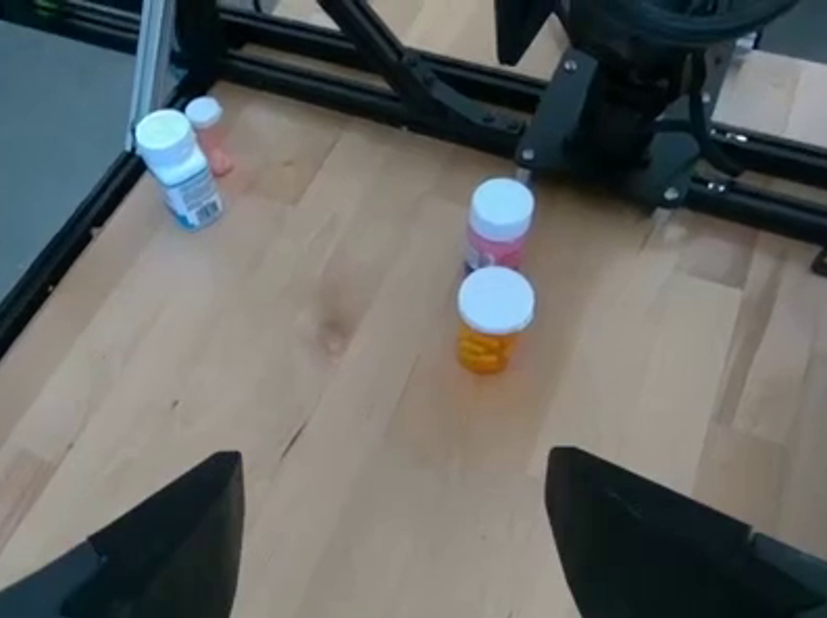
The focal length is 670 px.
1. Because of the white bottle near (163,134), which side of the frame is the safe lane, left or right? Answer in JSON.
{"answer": "right"}
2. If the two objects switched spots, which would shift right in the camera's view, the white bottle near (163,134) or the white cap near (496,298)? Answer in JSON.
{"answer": "the white bottle"}
